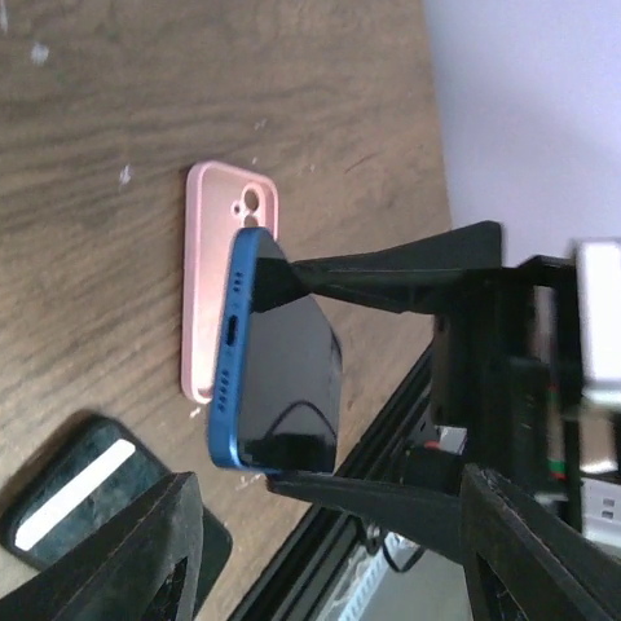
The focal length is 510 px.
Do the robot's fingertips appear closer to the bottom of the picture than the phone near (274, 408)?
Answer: yes
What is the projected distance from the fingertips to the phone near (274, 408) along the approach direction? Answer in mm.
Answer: 64
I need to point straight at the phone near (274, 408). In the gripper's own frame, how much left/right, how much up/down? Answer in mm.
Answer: 18 to the left, 24 down
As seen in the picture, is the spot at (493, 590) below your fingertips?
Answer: yes
